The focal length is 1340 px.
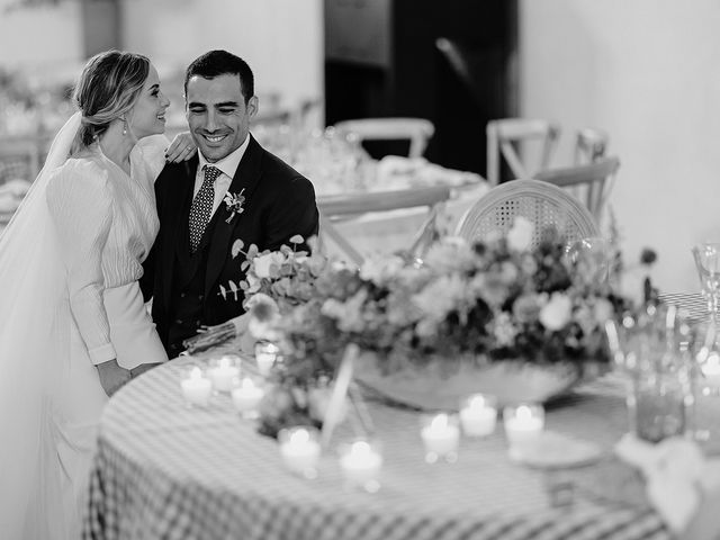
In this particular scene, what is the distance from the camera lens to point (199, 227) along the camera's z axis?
2.94 m

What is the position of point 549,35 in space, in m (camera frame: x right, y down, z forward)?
(1.04, -1.29, 7.34)

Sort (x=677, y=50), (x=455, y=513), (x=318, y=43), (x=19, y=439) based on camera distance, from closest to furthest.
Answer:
(x=455, y=513)
(x=19, y=439)
(x=677, y=50)
(x=318, y=43)

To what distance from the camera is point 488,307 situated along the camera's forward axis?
201 centimetres

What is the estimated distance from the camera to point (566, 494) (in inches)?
67.2

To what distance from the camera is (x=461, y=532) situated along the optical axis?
1.64 metres

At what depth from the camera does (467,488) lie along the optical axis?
175 cm

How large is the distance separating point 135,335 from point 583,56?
187 inches

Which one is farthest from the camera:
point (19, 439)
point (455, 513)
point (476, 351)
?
point (19, 439)

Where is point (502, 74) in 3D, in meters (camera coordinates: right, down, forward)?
(0.80, -1.10, 7.57)

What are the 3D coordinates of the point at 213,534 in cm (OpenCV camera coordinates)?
(-20, 35, 179)

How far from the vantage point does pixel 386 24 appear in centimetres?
710

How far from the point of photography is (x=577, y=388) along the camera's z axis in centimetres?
224

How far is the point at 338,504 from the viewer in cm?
171

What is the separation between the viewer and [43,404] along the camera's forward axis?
2832 mm

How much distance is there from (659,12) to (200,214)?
168 inches

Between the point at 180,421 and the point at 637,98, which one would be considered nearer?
the point at 180,421

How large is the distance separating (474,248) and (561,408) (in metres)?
0.32

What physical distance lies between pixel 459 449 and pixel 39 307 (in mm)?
1229

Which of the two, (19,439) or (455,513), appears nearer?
(455,513)

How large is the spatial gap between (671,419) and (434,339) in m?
0.36

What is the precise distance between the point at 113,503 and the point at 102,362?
2.77 feet
